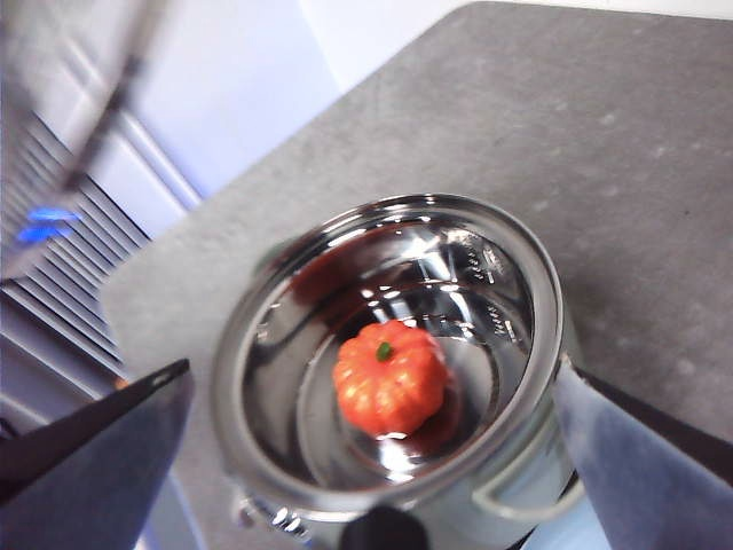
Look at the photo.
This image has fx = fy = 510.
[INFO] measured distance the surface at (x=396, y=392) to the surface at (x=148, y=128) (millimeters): 1191
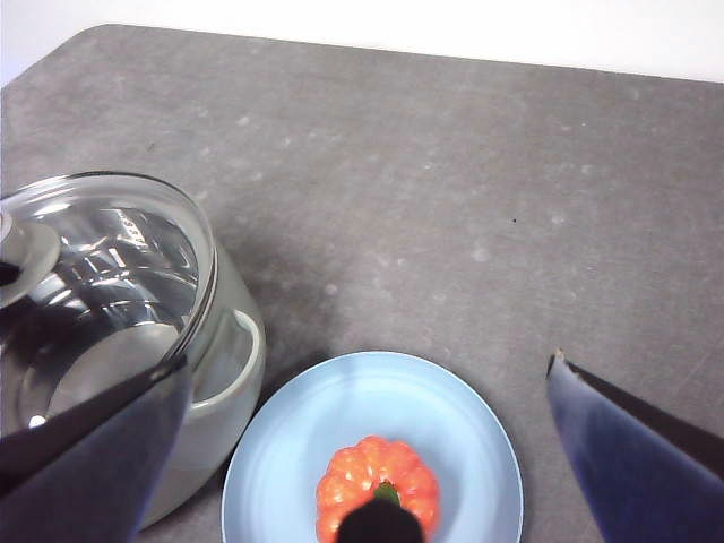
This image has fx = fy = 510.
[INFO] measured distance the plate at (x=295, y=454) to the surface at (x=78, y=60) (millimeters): 764
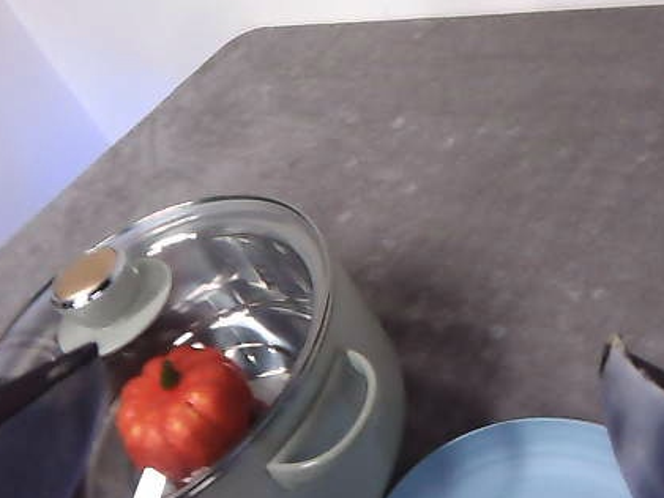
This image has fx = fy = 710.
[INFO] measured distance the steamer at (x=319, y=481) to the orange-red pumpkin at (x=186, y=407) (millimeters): 99
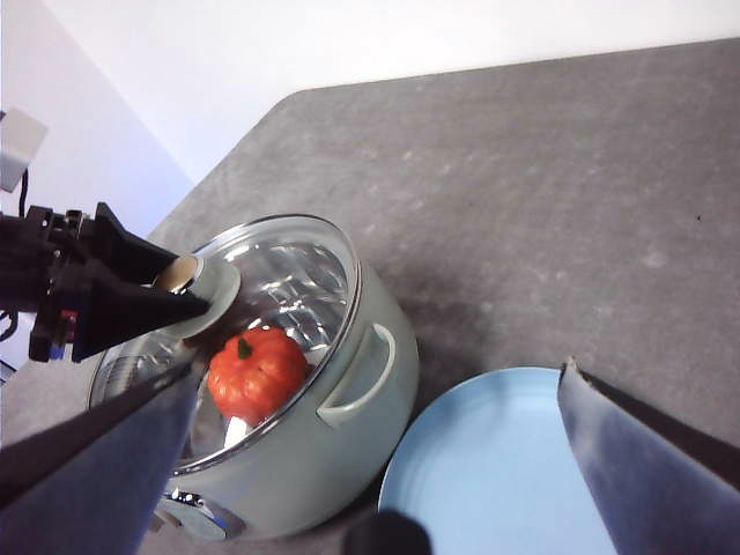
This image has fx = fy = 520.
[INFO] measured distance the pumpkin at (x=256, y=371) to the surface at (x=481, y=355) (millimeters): 190
